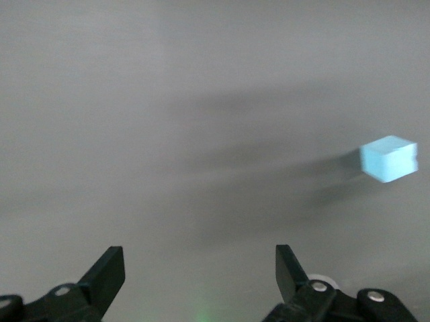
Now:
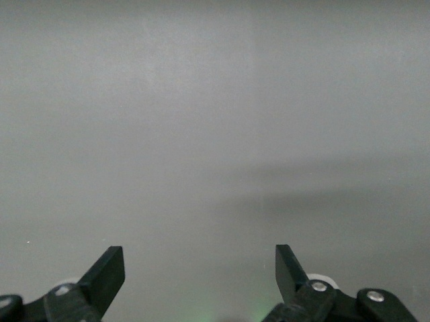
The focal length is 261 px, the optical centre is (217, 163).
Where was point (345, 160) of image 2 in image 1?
[277, 171]
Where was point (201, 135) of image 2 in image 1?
[100, 155]
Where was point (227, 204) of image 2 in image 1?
[145, 229]
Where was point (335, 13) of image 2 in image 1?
out of view
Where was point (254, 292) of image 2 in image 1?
[187, 309]
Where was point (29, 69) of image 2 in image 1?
out of view
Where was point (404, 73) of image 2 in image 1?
[340, 70]
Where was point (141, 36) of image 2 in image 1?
out of view
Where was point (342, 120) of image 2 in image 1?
[272, 127]
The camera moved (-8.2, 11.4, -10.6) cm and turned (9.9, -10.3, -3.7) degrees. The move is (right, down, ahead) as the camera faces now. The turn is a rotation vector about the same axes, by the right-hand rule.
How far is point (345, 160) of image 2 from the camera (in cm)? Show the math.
Match in image 1: (277, 171)
Lens distortion: small
Without the rotation = (277, 171) rotated by (-9.9, 10.3, 3.7) degrees = (329, 225)
Disparity in y = 225 − 160 = 65 px
Pixels from centre = 225 − 163 = 62 px
Depth = (focal length × move down − pixels from centre × move ahead) ÷ disparity = (261 × 11.4 − 62 × (-10.6)) ÷ 65 = (2975.4 − (-657.2)) ÷ 65 = 3632.6 ÷ 65 = 55.9 cm
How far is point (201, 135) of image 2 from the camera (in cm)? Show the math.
Match in image 1: (100, 155)
Lens distortion: small
Without the rotation = (100, 155) rotated by (-9.9, 10.3, 3.7) degrees = (151, 194)
Disparity in y = 194 − 135 = 59 px
Pixels from centre = 194 − 163 = 31 px
Depth = (focal length × move down − pixels from centre × move ahead) ÷ disparity = (261 × 11.4 − 31 × (-10.6)) ÷ 59 = (2975.4 − (-328.6)) ÷ 59 = 3304 ÷ 59 = 56.0 cm
